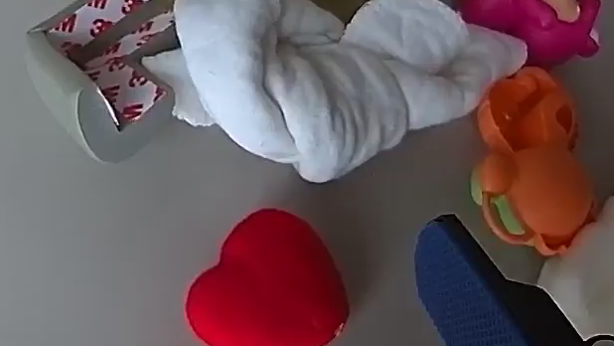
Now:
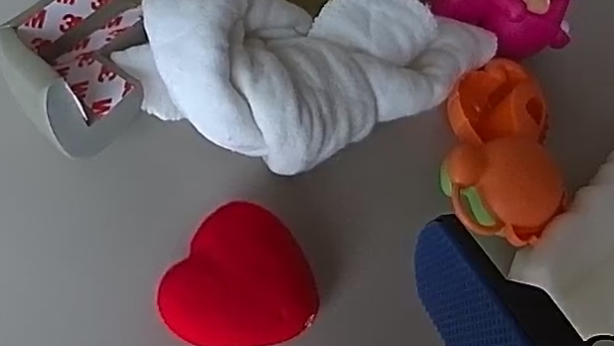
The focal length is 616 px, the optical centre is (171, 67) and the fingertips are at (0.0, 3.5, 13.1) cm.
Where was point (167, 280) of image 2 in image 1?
[196, 287]
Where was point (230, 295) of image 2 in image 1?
[260, 303]
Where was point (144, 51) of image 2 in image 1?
[176, 56]
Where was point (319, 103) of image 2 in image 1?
[351, 110]
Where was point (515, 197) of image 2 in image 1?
[544, 206]
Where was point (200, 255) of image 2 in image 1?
[230, 261]
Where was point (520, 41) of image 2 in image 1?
[549, 49]
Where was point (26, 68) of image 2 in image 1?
[56, 71]
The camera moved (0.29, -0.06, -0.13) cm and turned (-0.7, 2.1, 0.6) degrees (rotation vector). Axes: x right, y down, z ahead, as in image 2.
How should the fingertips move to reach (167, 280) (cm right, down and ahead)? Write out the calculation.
Same point in image 1: (196, 287)
Lens distortion: small
Corrected for the turn = (196, 287) rotated by (0.7, -2.1, -0.6) degrees = (176, 278)
Shift in x = 176 − 167 = 9 px, too small to triangulate
Estimated depth ≈ 17.6 cm
Right of the camera ≈ -0.1 cm
Down from the camera ≈ 6.4 cm
Offset = (right, down, depth) − fingertips = (-0.1, 6.4, 17.6) − (0.0, 3.5, 13.1) = (-0.1, 2.9, 4.5) cm
Is that point where the fingertips would close? no
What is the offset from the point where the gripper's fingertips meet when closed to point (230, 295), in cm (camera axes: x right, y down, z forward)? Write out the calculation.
Same point in image 1: (260, 303)
Lens distortion: too large to triangulate
Estimated depth ≈ 16.9 cm
Right of the camera ≈ 1.7 cm
Down from the camera ≈ 6.6 cm
Offset = (right, down, depth) − fingertips = (1.7, 6.6, 16.9) − (0.0, 3.5, 13.1) = (1.7, 3.1, 3.8) cm
Is that point where the fingertips would close? no
